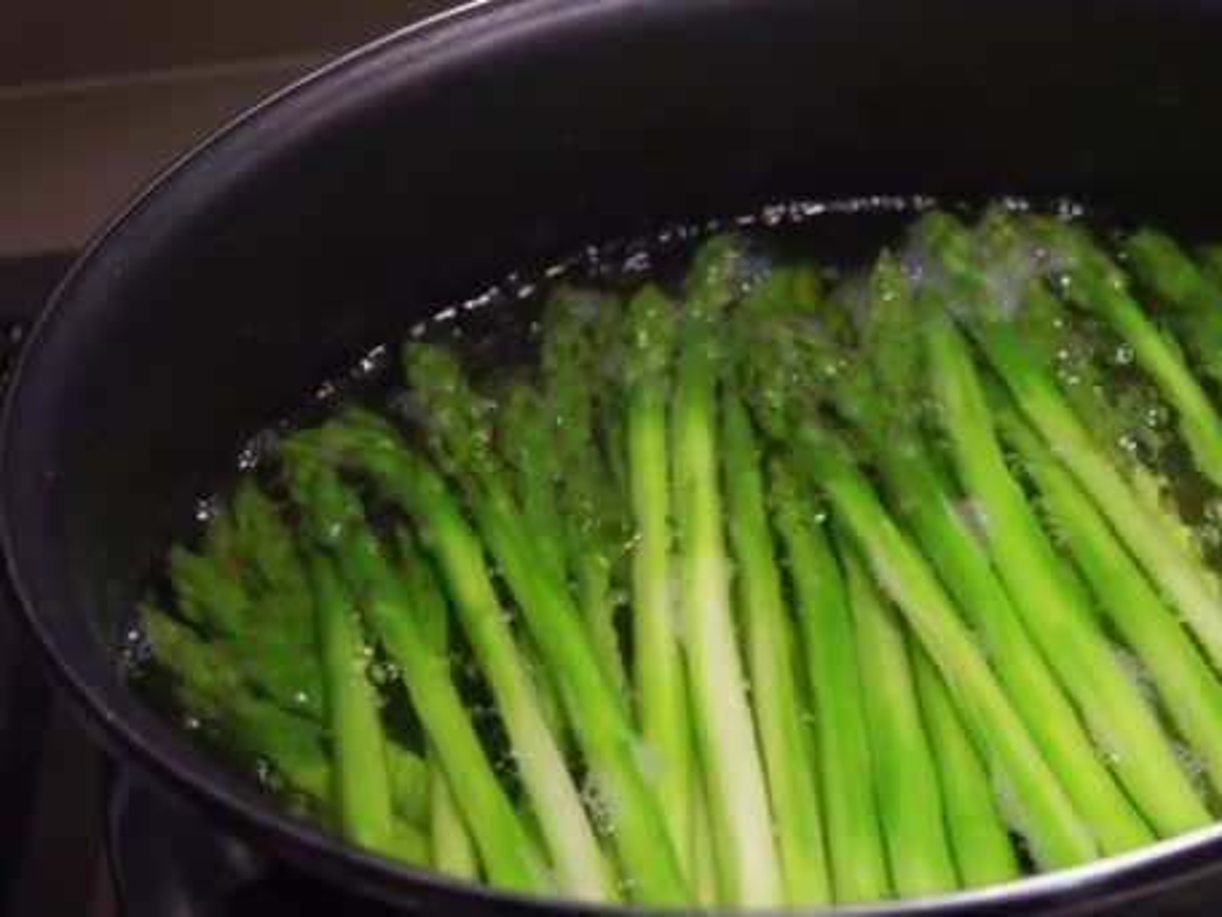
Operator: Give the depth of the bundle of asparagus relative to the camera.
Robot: 49.4 centimetres
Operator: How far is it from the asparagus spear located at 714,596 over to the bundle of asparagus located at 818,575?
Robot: 1.8 centimetres
